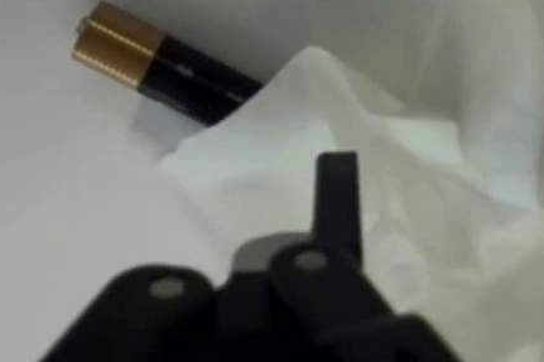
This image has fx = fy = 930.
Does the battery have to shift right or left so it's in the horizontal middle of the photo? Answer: Right
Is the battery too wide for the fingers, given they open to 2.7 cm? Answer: No
